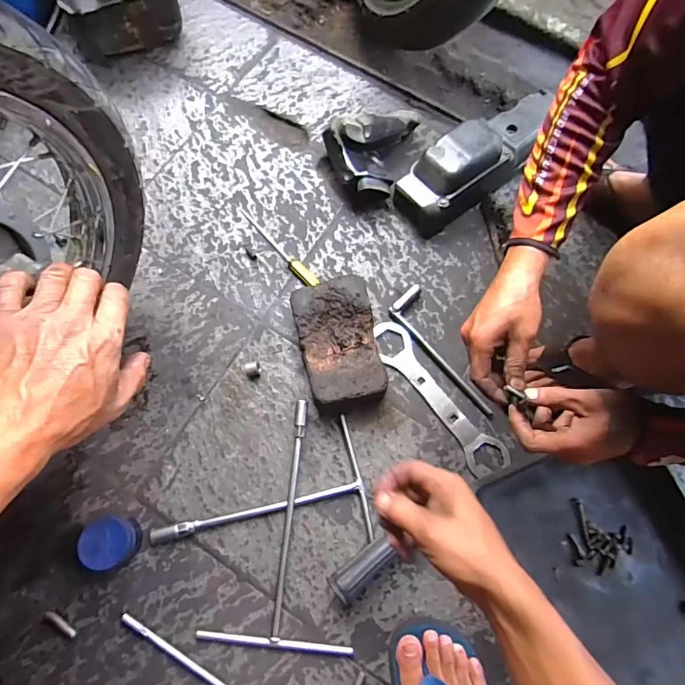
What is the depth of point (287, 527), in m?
0.569
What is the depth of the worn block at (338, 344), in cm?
63.6
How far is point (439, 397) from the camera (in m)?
0.633
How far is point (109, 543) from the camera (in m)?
0.539
